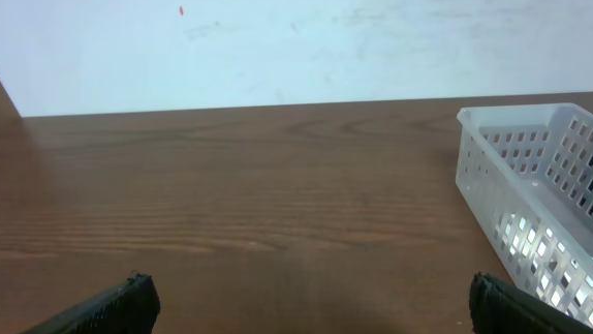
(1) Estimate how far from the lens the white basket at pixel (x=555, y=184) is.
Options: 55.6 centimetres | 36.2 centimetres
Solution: 36.2 centimetres
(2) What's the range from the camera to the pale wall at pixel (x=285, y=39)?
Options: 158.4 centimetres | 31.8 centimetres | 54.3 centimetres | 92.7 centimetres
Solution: 54.3 centimetres
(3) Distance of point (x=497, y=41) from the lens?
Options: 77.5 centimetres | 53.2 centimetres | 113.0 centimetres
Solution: 53.2 centimetres
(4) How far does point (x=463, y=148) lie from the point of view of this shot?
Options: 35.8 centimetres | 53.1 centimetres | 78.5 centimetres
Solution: 35.8 centimetres
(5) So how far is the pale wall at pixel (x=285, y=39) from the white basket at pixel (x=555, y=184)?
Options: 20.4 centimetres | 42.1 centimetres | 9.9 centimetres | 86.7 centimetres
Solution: 42.1 centimetres
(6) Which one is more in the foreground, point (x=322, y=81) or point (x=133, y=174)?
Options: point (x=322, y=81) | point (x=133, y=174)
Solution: point (x=133, y=174)
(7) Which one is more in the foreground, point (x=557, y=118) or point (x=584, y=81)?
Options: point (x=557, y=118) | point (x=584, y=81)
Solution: point (x=557, y=118)
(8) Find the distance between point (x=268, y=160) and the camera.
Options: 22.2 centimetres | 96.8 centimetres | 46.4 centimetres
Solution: 46.4 centimetres
